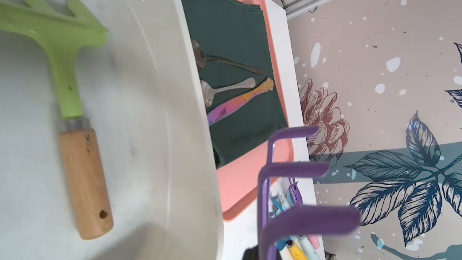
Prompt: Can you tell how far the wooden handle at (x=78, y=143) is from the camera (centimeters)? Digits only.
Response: 16.7

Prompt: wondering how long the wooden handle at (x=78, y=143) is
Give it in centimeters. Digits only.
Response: 7.8

